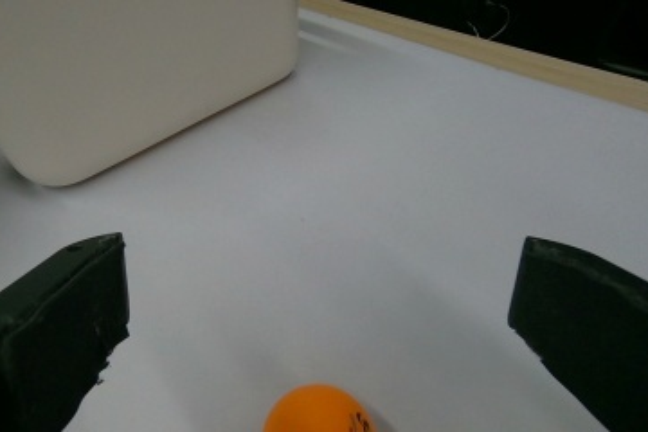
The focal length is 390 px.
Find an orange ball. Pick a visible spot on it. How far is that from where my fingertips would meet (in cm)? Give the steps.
Where the fingertips would meet: at (309, 238), depth: about 11.2 cm
Orange ball: at (317, 409), depth: about 12.7 cm
Ahead = object depth - fingertip depth = 12.7 - 11.2 = 1.5 cm
Right of the fingertips: about 0.4 cm
Down from the fingertips: about 5.7 cm
Total distance = sqrt(ahead^2 + right^2 + down^2) = sqrt(1.5^2 + 0.4^2 + 5.7^2) = 5.9 cm
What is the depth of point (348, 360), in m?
0.173
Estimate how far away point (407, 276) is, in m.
0.200
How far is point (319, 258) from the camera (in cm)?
21.3
